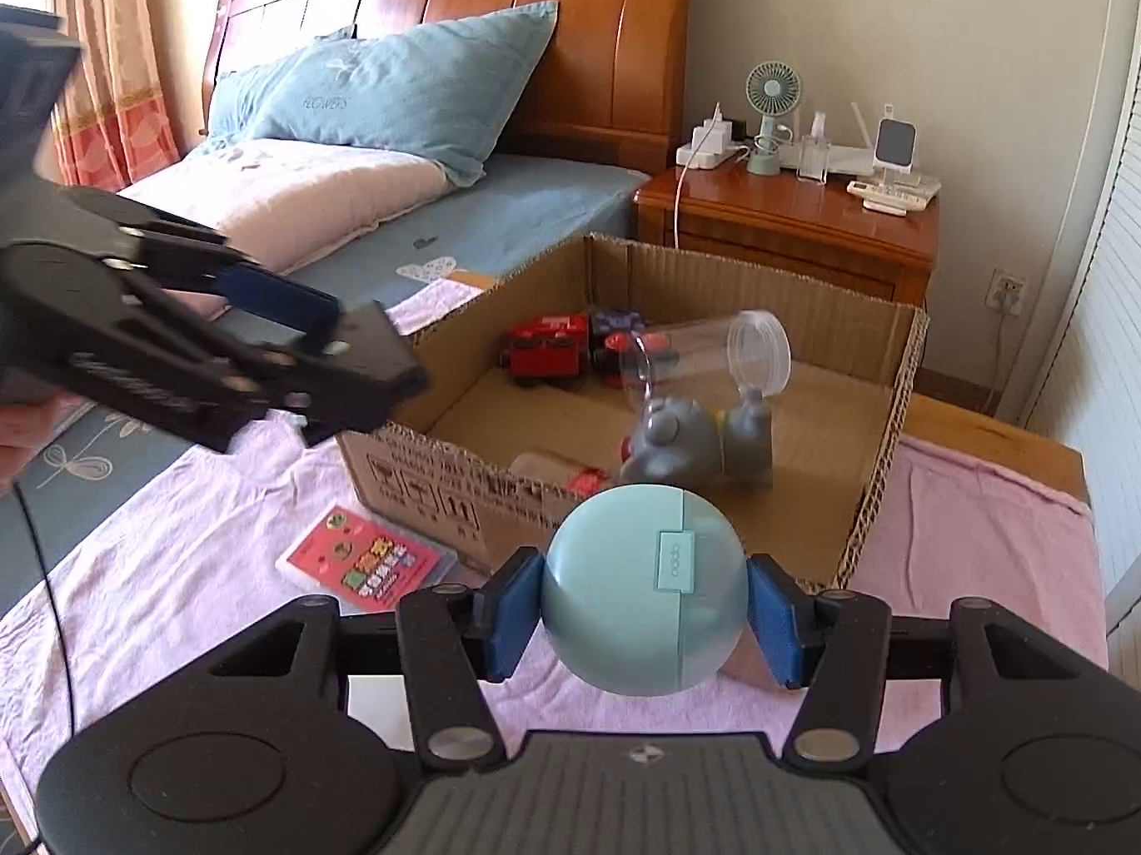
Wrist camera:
Operator: Can you tell how far the round pale-blue plastic case is from the camera? Report lengths in cm.
Robot: Depth: 11.8cm.
Operator: i wonder if the round pale-blue plastic case is wider than 8.3cm
Robot: Nope.
